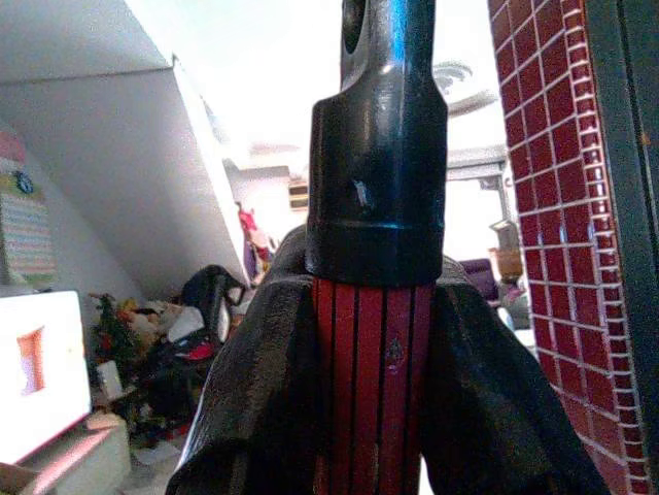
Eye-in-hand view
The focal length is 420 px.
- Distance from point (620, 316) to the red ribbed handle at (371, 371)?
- 0.477 metres
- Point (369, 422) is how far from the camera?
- 0.067 metres
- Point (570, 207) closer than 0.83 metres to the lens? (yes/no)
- yes
